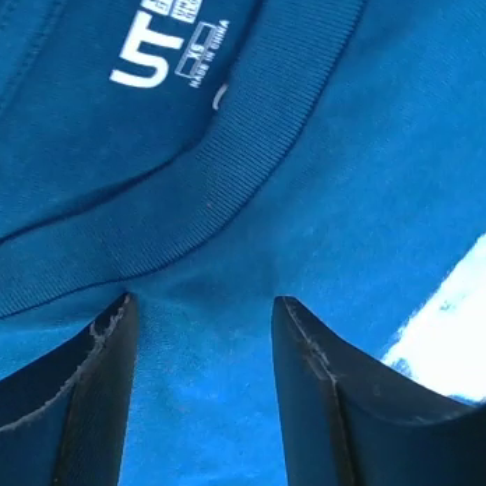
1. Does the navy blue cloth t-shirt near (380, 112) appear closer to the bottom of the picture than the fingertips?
no
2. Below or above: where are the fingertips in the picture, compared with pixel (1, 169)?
below
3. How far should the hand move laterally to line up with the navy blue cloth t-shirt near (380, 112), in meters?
right: 0.043
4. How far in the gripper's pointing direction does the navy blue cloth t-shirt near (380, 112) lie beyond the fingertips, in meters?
0.028
